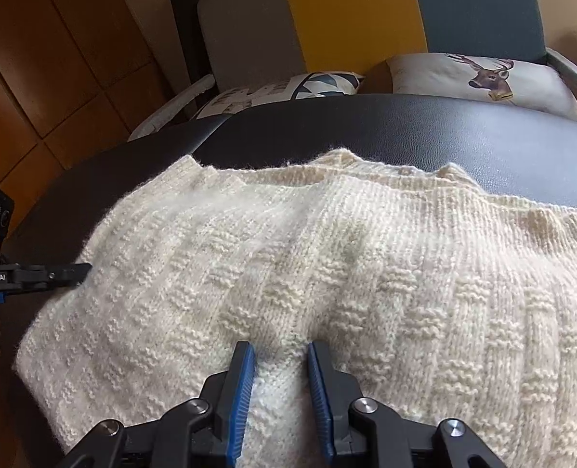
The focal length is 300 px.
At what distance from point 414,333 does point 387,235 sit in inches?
2.09

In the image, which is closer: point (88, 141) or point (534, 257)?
point (534, 257)

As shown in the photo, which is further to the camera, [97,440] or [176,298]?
[176,298]

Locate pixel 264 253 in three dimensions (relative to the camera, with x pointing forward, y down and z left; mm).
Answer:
(151, 10, 12)

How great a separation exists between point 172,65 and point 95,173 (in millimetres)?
1051

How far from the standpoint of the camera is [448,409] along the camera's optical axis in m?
0.078

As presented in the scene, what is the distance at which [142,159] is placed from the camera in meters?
0.485

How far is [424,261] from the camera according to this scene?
0.121m

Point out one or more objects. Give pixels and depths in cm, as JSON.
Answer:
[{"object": "cream knitted sweater", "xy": [383, 271], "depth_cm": 12.3}, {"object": "patterned cushion", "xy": [286, 88], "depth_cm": 72.0}, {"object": "deer-print cushion", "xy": [479, 79], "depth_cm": 48.6}]

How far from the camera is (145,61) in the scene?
1231 mm

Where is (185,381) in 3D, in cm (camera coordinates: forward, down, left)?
(11.2, 6.3, 4.5)

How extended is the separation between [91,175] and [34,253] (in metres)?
0.242

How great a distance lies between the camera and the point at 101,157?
685 mm

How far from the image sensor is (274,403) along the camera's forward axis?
98 millimetres

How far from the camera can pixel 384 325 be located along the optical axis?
0.107 m

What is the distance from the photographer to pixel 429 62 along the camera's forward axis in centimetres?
57.2

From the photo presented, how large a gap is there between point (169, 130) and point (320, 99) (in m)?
0.321

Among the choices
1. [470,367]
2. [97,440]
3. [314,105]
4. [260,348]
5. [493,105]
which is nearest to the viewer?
[97,440]
